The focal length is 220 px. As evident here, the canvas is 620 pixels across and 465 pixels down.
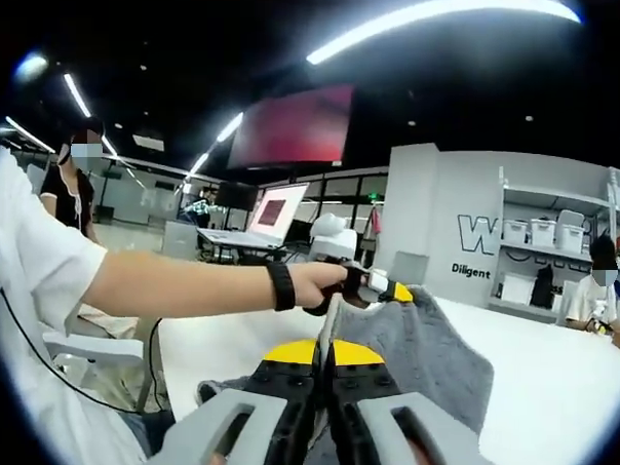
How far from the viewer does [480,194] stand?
2.11 m

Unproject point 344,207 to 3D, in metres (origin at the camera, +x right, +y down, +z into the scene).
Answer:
(0.724, -0.522, 4.529)

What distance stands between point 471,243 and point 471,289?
0.57 m

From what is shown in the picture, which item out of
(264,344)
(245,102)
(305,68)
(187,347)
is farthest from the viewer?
(245,102)

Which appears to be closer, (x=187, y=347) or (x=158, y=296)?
(x=158, y=296)

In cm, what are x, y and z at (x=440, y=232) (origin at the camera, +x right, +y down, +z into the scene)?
(170.5, -1.3, 247.2)

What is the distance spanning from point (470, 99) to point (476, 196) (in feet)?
4.08

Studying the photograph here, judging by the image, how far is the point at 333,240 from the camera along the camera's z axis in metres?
0.32

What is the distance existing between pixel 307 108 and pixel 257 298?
0.77m

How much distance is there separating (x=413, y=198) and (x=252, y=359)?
287.2 centimetres

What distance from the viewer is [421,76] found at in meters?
1.62

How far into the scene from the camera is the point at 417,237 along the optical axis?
252.1 centimetres

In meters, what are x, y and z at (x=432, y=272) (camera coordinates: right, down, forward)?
(1.592, 0.511, 2.470)

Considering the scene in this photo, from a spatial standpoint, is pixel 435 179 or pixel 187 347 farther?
pixel 435 179

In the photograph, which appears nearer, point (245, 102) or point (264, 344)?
point (264, 344)

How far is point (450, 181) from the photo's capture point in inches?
96.10

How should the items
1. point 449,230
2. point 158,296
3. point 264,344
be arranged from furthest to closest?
point 449,230
point 264,344
point 158,296

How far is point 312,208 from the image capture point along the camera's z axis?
520.1 cm

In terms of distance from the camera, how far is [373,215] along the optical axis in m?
2.87

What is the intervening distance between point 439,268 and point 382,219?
3.470 ft

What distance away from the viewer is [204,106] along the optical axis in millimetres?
2893

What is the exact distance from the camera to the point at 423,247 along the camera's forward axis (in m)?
2.44

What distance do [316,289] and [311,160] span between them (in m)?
0.54
